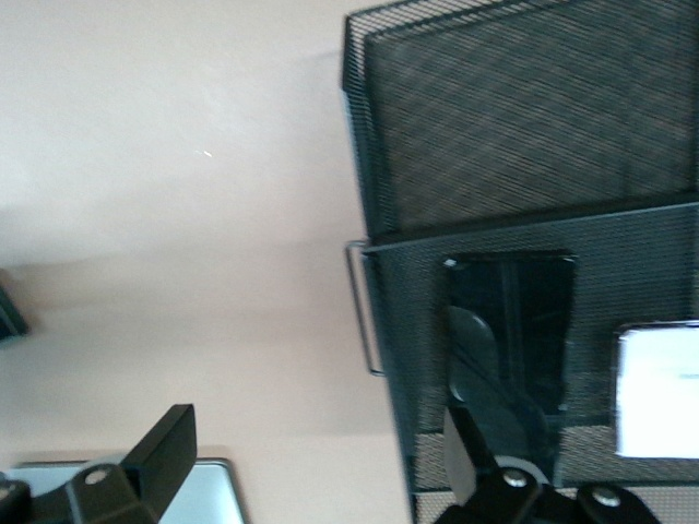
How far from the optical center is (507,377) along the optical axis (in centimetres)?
26.1

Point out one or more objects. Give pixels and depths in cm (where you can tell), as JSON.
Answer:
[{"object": "white-lavender phone", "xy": [660, 386], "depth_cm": 23.5}, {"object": "long black slab phone", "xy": [509, 328], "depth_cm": 25.2}, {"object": "black mesh tray", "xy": [480, 120]}]

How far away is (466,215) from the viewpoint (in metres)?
0.362

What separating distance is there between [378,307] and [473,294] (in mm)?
57

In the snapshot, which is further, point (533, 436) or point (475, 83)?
point (475, 83)

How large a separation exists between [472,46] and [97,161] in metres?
0.352

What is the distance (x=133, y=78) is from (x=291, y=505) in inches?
19.01

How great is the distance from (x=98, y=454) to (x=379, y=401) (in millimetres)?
363

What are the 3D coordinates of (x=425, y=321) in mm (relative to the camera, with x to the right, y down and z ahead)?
(68, 54, 394)

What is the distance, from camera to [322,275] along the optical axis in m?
0.401

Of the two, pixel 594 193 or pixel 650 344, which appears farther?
pixel 594 193

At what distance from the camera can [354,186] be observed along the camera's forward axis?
0.371m

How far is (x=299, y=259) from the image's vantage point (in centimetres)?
39.9

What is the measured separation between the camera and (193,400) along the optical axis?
469mm

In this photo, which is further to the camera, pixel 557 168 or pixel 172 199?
pixel 172 199

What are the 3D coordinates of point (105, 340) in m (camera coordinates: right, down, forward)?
(-0.272, 0.084, 0.462)

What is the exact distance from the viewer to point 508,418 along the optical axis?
27.0 centimetres

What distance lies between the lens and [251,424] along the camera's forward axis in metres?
0.466
